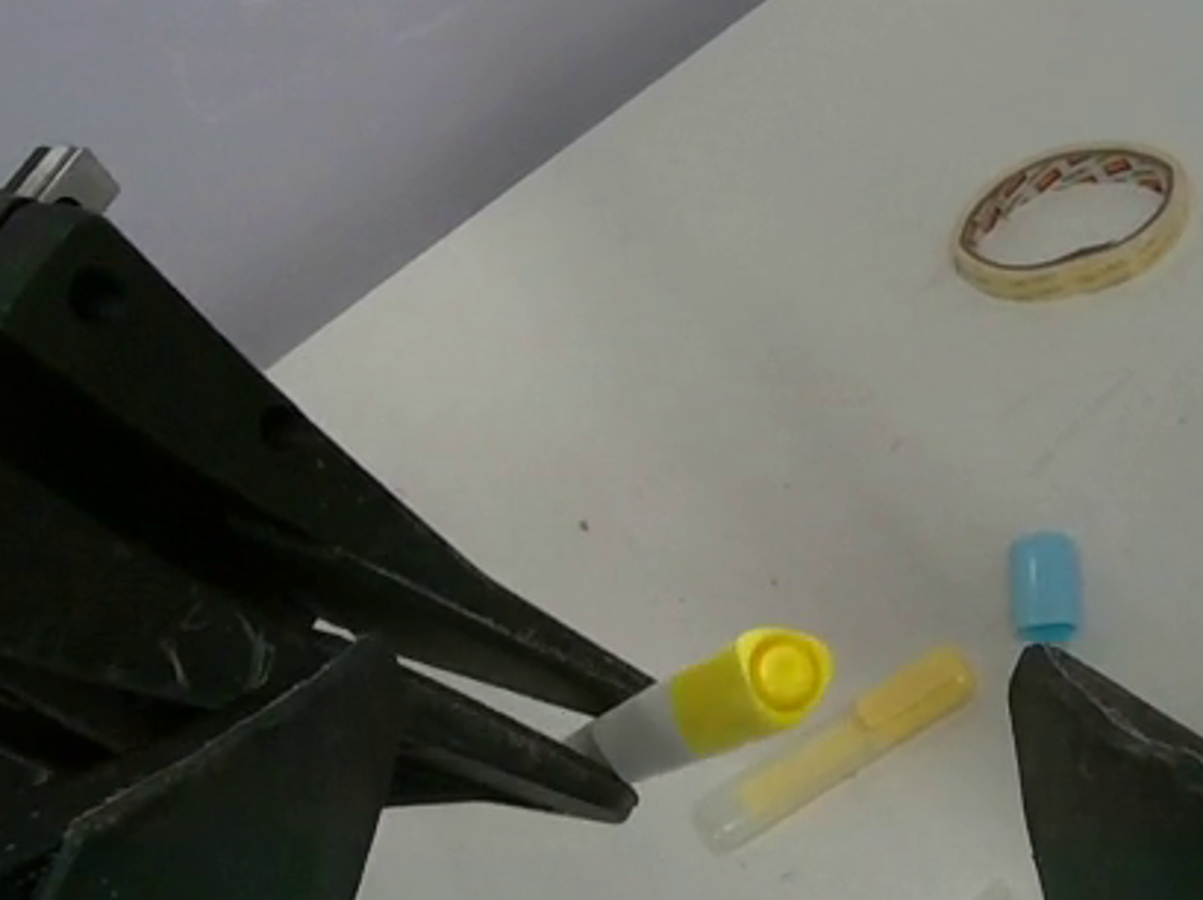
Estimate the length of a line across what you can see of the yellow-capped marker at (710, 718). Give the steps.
Physical size ≈ 1.2 cm
Endpoints: (683, 671), (727, 747)
Apparent size = √((727 - 683)² + (747 - 671)²) = 88 px
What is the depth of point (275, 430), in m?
0.178
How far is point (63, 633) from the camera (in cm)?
15.4
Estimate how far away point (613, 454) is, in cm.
56.5
